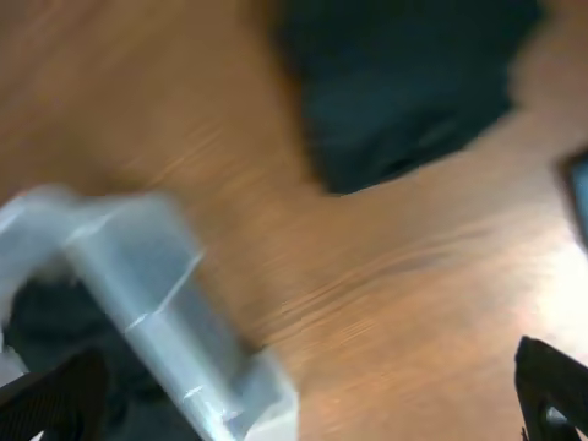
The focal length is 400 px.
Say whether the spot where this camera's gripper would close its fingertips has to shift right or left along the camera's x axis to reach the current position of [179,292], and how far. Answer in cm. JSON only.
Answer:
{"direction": "left", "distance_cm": 9.4}

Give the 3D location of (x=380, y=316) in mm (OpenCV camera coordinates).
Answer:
(73, 81, 337)

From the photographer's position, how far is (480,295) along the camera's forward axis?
32.0 centimetres

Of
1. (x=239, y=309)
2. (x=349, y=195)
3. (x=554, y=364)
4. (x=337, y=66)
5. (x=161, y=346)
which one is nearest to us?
(x=554, y=364)

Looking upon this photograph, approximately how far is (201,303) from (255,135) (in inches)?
6.03

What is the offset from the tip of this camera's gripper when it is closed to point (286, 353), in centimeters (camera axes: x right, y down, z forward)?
(-0.8, 8.5, 26.3)

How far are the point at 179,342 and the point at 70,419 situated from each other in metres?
0.160

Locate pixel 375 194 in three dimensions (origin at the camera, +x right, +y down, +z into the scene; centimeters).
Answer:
(6.4, -2.1, 31.3)

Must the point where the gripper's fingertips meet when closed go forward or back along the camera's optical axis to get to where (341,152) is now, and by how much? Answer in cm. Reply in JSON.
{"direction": "forward", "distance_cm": 19.8}

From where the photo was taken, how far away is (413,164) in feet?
0.981

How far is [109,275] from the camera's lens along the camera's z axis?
217mm

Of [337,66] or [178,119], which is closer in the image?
[337,66]

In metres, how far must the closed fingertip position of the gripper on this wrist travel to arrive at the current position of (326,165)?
0.227

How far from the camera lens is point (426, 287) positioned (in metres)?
0.325

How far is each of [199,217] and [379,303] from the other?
169 mm

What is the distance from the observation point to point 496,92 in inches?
10.93

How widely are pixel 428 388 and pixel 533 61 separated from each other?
0.274 metres

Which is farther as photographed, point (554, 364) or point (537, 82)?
point (537, 82)

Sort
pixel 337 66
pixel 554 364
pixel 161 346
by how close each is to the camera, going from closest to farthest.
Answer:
pixel 554 364, pixel 161 346, pixel 337 66

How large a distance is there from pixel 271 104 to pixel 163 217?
5.16 inches

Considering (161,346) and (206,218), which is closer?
(161,346)

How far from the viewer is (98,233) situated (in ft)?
0.715

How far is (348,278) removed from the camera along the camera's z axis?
0.333 m

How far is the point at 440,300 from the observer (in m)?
0.326

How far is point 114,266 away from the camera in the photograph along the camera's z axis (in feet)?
0.719

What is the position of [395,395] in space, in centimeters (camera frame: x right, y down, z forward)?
(9.0, 15.5, 35.2)

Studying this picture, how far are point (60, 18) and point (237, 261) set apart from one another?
243 mm
